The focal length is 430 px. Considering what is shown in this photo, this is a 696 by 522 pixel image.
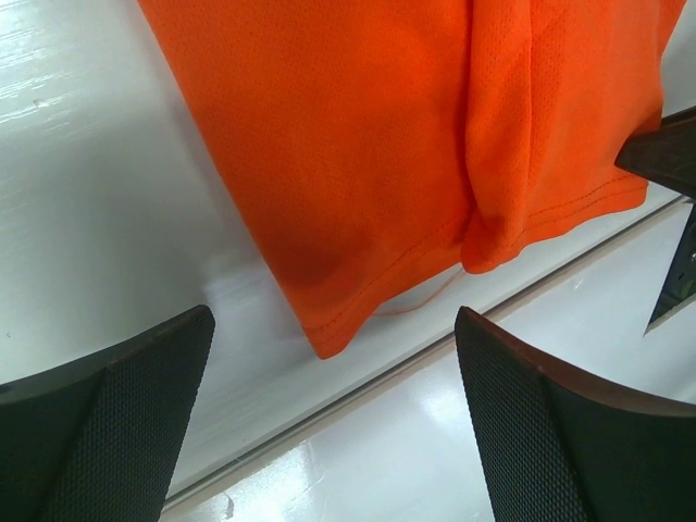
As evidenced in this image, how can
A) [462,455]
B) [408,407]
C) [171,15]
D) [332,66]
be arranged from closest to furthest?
[171,15] < [332,66] < [408,407] < [462,455]

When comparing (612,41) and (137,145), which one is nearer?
(137,145)

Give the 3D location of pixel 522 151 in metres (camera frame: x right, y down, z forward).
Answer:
(0.057, -0.037, 0.139)

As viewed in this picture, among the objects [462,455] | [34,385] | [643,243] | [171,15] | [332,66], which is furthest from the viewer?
[462,455]

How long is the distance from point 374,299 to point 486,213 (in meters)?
0.06

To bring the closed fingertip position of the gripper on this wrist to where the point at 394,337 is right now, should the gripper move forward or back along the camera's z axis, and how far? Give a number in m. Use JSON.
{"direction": "forward", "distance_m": 0.057}

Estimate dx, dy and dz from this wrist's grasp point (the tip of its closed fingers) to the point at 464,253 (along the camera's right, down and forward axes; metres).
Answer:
(0.053, -0.021, 0.024)

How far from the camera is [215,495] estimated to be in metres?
0.20

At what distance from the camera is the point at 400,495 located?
0.28 meters

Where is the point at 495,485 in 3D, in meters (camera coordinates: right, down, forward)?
(0.037, 0.056, 0.107)

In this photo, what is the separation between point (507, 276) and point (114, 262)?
18.2 centimetres

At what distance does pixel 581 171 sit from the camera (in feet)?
0.54

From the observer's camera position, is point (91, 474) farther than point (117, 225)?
No

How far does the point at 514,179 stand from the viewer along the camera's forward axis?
0.14 meters

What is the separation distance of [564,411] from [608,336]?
28.4 centimetres

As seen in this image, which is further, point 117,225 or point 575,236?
point 575,236

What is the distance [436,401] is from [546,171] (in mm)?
144

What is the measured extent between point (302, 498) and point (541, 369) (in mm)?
186

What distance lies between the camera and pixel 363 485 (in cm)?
25.3

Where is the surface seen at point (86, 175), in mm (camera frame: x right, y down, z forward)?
(-70, -24, 114)

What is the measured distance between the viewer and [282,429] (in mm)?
202

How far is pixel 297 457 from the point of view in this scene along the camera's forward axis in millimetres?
209

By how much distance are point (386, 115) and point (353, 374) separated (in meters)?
0.12

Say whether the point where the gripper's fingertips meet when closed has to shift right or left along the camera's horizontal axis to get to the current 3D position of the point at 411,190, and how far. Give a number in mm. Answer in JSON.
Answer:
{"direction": "right", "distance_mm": 29}

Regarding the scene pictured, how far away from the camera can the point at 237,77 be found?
4.46 inches

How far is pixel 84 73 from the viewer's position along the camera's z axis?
4.03 inches

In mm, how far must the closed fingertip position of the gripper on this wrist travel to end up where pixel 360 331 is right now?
47
